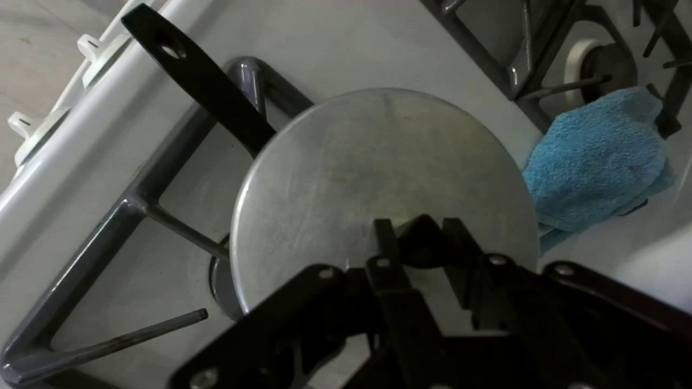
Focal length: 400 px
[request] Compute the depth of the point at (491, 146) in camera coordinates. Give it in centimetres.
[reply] 19.7
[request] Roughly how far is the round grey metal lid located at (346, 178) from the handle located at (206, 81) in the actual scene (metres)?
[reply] 0.093
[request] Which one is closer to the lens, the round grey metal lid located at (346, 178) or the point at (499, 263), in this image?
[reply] point at (499, 263)
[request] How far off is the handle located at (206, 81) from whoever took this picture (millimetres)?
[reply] 206
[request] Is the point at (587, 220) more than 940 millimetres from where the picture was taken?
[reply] No.
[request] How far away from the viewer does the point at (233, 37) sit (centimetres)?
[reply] 28.9
